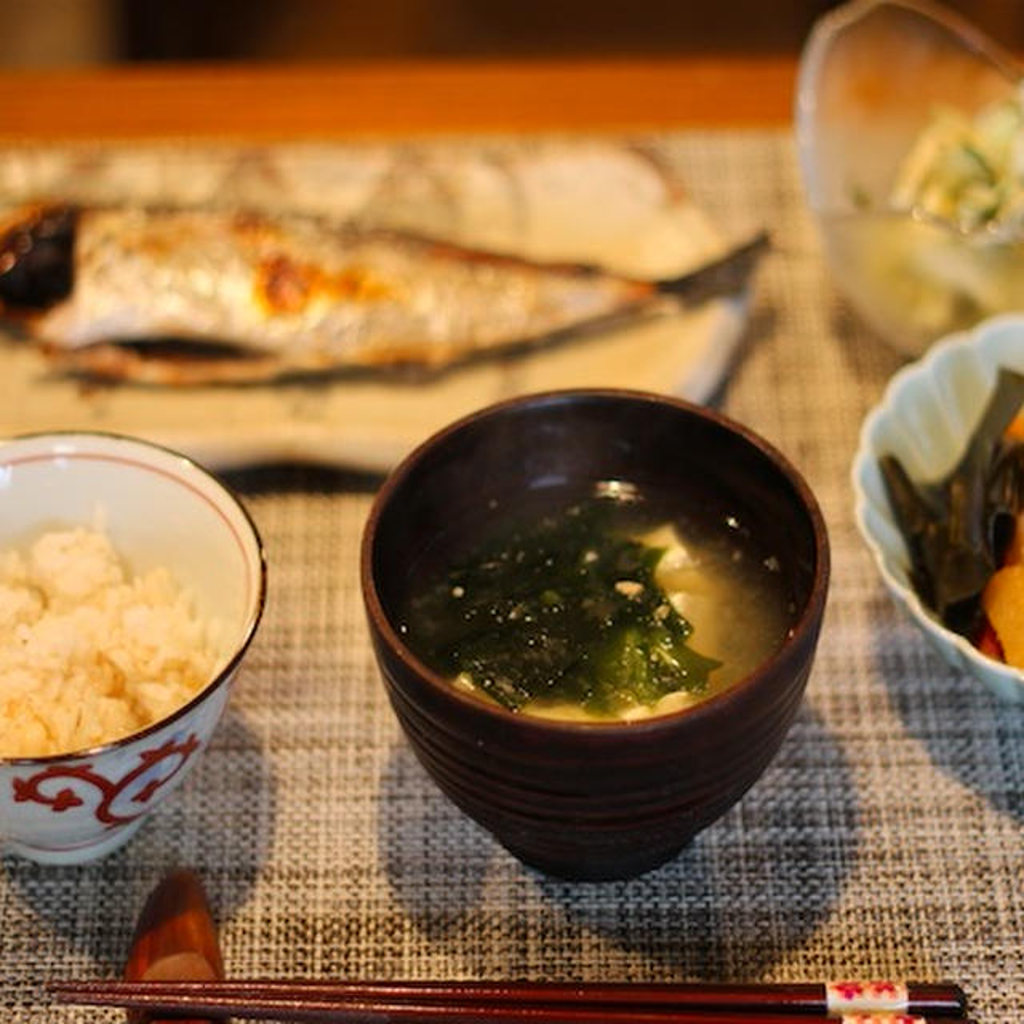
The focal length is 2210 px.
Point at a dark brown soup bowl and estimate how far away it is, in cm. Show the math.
Pixel: (592, 760)
Edges: (578, 391), (607, 876)
Span in pixels = √((607 − 578)² + (876 − 391)²) = 486 px
Physical span ≈ 11.9 cm
Depth = focal length × physical span ÷ span in pixels = 2210 × 11.9 ÷ 486 = 54.1 cm
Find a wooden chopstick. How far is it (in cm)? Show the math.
Pixel: (511, 999)
Edges: (50, 986), (965, 999)
Span in pixels = √((965 − 50)² + (999 − 986)²) = 915 px
Physical span ≈ 22.0 cm
Depth = focal length × physical span ÷ span in pixels = 2210 × 22.0 ÷ 915 = 53.1 cm
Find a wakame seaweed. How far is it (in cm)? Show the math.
Pixel: (560, 618)
Edges: (413, 602), (717, 663)
Span in pixels = √((717 − 413)² + (663 − 602)²) = 310 px
Physical span ≈ 8.0 cm
Depth = focal length × physical span ÷ span in pixels = 2210 × 8.0 ÷ 310 = 57.0 cm
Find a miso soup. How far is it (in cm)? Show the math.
Pixel: (599, 604)
Edges: (404, 610), (788, 594)
Span in pixels = √((788 − 404)² + (610 − 594)²) = 384 px
Physical span ≈ 10.0 cm
Depth = focal length × physical span ÷ span in pixels = 2210 × 10.0 ÷ 384 = 57.6 cm
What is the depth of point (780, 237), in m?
0.823
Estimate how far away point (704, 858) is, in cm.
59.4
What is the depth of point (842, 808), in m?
0.609
